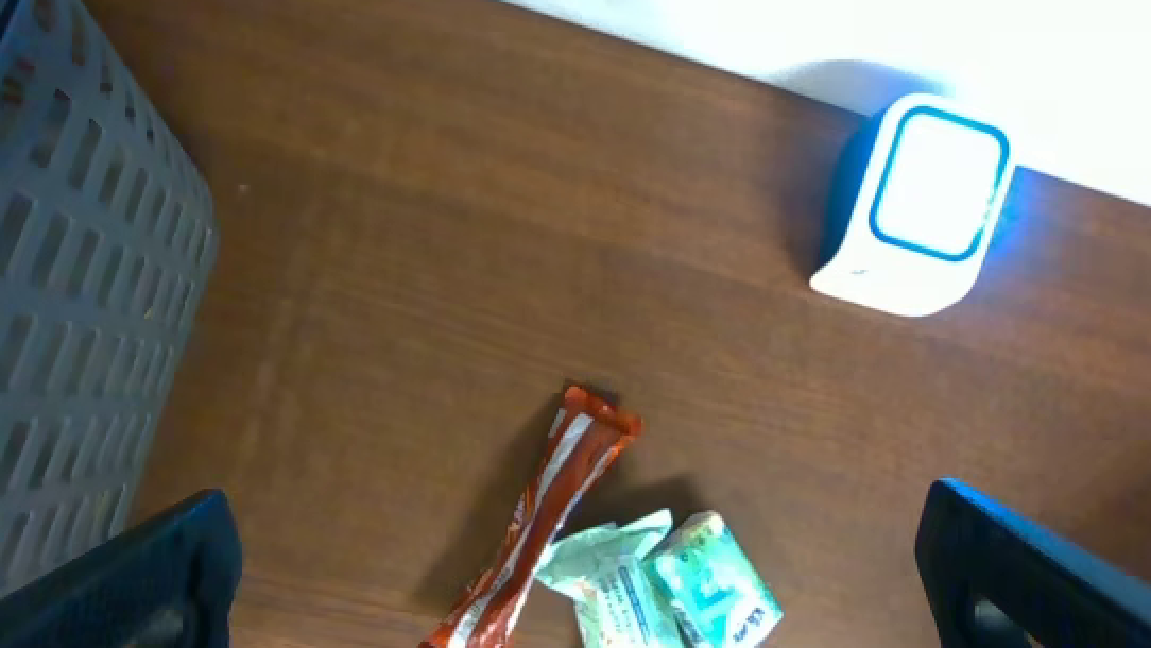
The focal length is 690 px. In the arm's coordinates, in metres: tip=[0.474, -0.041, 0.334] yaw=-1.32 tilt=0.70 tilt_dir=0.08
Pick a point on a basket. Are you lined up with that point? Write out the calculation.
Basket: at (60, 232)
Spot straight below the gripper: (500, 460)
Gap right in the picture ~ -0.171 m
Gap up in the picture ~ 0.084 m
Picture right, in the arm's axes = (cos(yaw), sin(yaw)) = (cos(-1.32), sin(-1.32)) = (0.248, -0.969)
Picture up, in the arm's axes = (-sin(yaw), cos(yaw)) = (0.969, 0.248)
Move = gap right * picture right + gap up * picture up = -0.171 * (0.248, -0.969) + 0.084 * (0.969, 0.248) = (0.039, 0.187) m
Target = tip + move = (0.474, -0.041) + (0.039, 0.187) = (0.513, 0.146) m
Distance to move = sqrt(0.039**2 + 0.187**2) = 0.191 m
Lined up (within 0.02 m)? 0.191 >= 0.02, so no
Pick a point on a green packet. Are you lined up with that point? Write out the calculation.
Green packet: at (706, 578)
Spot straight below the gripper: (500, 460)
Gap right in the picture ~ 0.119 m
Gap up in the picture ~ -0.064 m
Picture right, in the arm's axes = (cos(yaw), sin(yaw)) = (cos(-1.32), sin(-1.32)) = (0.248, -0.969)
Picture up, in the arm's axes = (-sin(yaw), cos(yaw)) = (0.969, 0.248)
Move = gap right * picture right + gap up * picture up = 0.119 * (0.248, -0.969) + (-0.064) * (0.969, 0.248) = (-0.033, -0.131) m
Target = tip + move = (0.474, -0.041) + (-0.033, -0.131) = (0.441, -0.172) m
Distance to move = sqrt((-0.033)**2 + (-0.131)**2) = 0.135 m
Lined up (within 0.02 m)? 0.135 >= 0.02, so no
